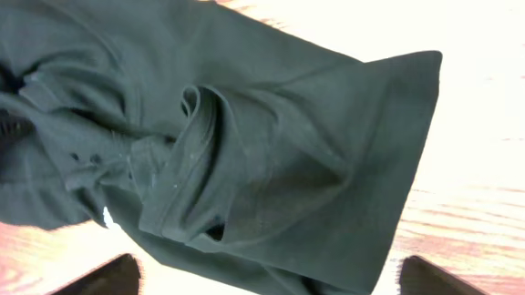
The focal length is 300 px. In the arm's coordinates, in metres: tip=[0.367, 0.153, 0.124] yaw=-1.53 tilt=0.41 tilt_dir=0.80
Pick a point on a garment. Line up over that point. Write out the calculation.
Garment: at (221, 131)
Spot straight below the gripper: (318, 191)
Gap right in the image ≈ -0.069 m
Gap up in the image ≈ 0.041 m
Image right, in the arm's axes = (cos(yaw), sin(yaw)) = (cos(-1.53), sin(-1.53)) = (0.041, -0.999)
Image up, in the arm's axes = (-sin(yaw), cos(yaw)) = (0.999, 0.041)
Move = gap right · image right + gap up · image up = -0.069 · (0.041, -0.999) + 0.041 · (0.999, 0.041) = (0.038, 0.071) m
New position = tip + move = (0.367, 0.153) + (0.038, 0.071) = (0.405, 0.224) m
Length of the move = √(0.038² + 0.071²) = 0.081 m
Lined up before moving (within 0.02 m)? 0.081 ≥ 0.02, so no
